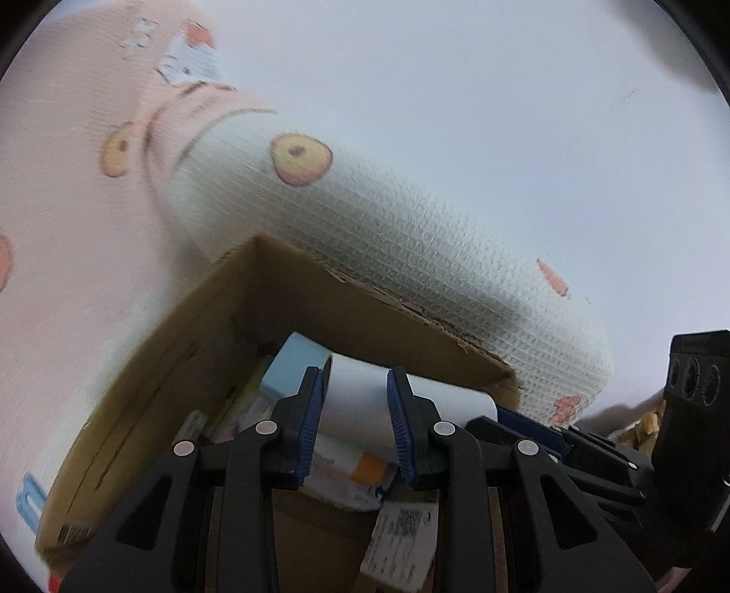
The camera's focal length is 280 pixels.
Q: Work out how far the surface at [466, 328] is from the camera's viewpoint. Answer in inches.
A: 8.5 in
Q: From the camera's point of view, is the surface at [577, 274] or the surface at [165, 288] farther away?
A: the surface at [165, 288]
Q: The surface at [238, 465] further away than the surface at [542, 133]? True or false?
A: false
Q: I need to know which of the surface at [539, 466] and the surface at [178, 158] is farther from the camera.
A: the surface at [178, 158]
